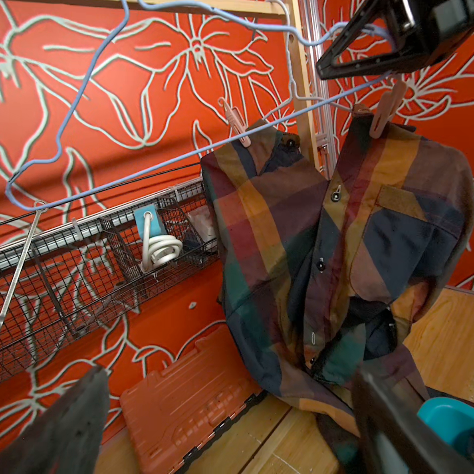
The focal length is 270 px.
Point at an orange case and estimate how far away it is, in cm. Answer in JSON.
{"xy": [187, 401], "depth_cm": 49.4}
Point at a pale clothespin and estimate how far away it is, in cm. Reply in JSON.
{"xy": [390, 102], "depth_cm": 28.5}
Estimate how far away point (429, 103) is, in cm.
64.6
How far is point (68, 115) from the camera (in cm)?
44.9
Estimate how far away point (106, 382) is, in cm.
9.3
